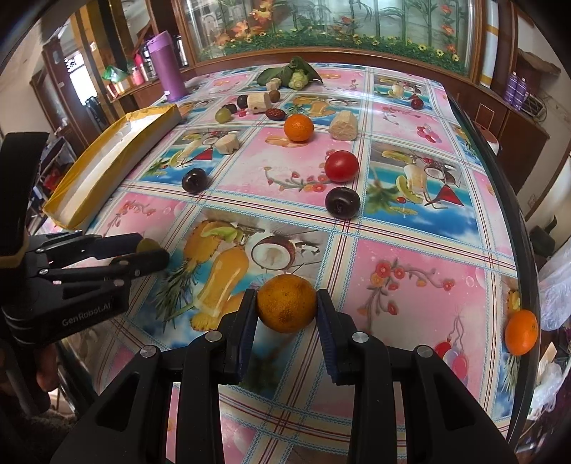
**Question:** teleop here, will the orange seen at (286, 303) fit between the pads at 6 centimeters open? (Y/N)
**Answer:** Y.

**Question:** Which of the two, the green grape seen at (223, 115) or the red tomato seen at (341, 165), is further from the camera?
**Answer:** Probably the green grape.

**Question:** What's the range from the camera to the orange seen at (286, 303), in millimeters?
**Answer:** It's 100 millimeters away.

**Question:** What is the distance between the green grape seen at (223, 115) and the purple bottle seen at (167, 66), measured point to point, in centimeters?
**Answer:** 35.2 centimeters or so.

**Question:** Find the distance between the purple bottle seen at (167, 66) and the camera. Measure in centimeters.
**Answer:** Roughly 38.2 centimeters from the viewpoint.

